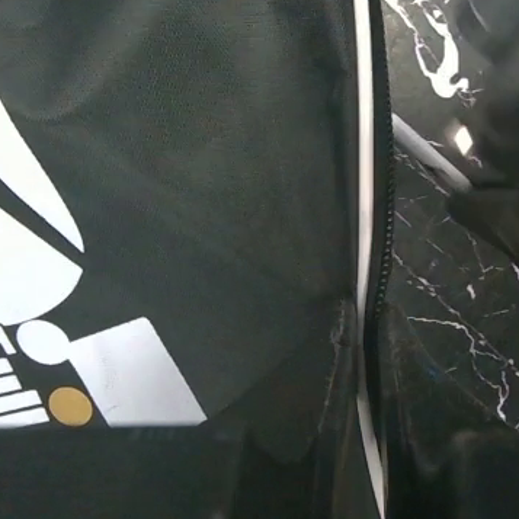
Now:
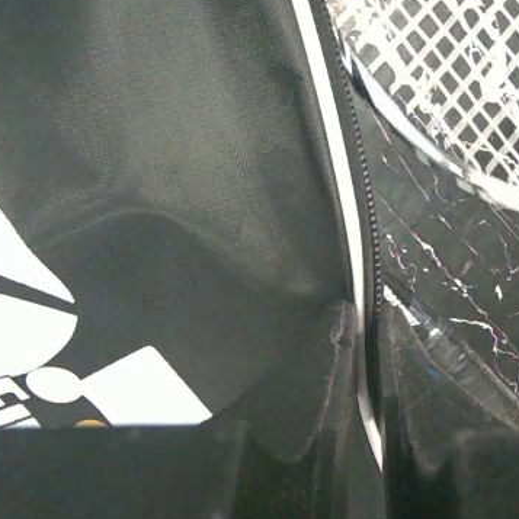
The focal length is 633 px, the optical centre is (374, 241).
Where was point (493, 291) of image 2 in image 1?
[465, 290]
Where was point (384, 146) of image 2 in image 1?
hidden
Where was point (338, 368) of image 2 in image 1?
on the gripper
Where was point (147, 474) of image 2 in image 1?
on the gripper
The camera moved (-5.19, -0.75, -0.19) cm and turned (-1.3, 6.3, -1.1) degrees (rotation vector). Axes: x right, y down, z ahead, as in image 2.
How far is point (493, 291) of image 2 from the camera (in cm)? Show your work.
Match in image 1: (465, 290)
Lens distortion: small
Without the rotation = (465, 290) rotated by (1.3, -6.3, 1.1) degrees = (394, 276)
Shift in x = 394 − 493 = -99 px
Pixels from centre = 394 − 374 = 20 px
Depth = (focal length × move right − pixels from centre × move ahead) ÷ shift = (633 × (-5.19) − 20 × (-0.19)) ÷ (-99) = (-3285.27 − (-3.8)) ÷ (-99) = -3281.47 ÷ (-99) = 33.1 cm
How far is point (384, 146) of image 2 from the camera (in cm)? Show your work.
Match in image 1: hidden, so can't triangulate
Depth by eye ≈ 26.7 cm
